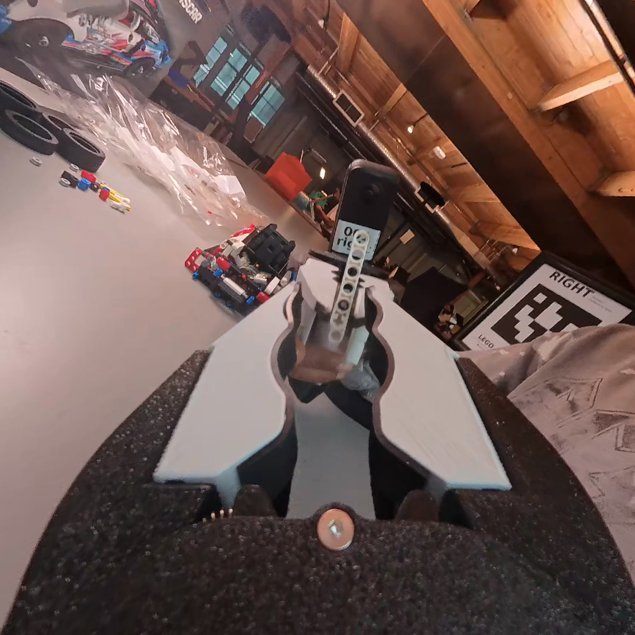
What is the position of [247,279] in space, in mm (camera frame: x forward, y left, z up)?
(396, 83, 46)

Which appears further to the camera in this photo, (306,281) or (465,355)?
(465,355)

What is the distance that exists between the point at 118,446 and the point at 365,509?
0.846 ft

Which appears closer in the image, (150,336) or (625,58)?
(150,336)

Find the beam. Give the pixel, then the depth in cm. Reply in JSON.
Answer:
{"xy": [349, 273], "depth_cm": 16.8}

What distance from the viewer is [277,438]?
0.231 ft

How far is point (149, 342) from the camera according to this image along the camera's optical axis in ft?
0.804

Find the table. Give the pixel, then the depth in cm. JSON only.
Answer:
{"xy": [53, 311], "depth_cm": 20.7}

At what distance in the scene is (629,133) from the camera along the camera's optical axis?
3.070m

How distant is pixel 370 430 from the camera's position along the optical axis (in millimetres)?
395

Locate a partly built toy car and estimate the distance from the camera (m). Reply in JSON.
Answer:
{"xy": [241, 265], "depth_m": 0.413}

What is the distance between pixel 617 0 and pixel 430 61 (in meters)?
1.842

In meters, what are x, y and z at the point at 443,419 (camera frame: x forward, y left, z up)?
(0.073, -0.030, -0.024)

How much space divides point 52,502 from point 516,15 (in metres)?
4.679

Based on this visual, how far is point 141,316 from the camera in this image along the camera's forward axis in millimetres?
261

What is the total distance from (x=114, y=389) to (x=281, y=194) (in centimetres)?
289.0

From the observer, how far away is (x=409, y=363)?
90mm

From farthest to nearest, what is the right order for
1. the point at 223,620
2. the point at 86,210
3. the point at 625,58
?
the point at 625,58 > the point at 86,210 > the point at 223,620

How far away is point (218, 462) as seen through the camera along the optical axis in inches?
2.61

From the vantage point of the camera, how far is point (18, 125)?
0.324 m
